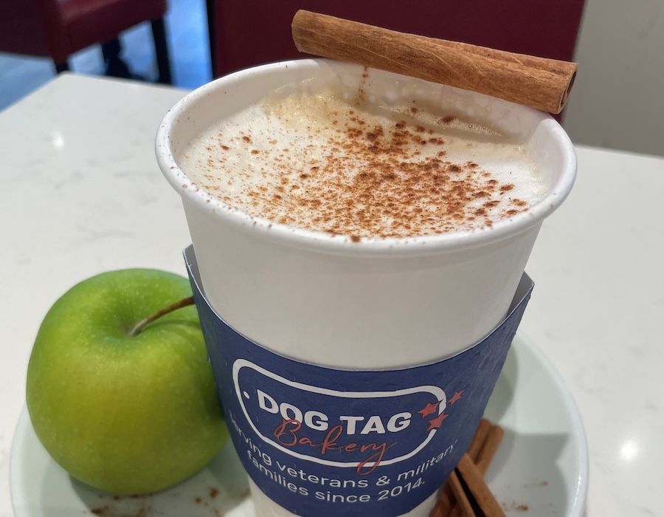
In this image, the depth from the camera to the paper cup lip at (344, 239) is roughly 0.188 m.
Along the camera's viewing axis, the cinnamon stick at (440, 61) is 0.240 m out.
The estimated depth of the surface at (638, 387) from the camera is 0.317 m.
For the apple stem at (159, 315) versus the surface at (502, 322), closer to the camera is the surface at (502, 322).
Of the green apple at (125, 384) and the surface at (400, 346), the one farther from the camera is the green apple at (125, 384).
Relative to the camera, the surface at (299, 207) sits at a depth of 0.223 m.
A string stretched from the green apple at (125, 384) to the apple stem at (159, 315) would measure 0.025 m.
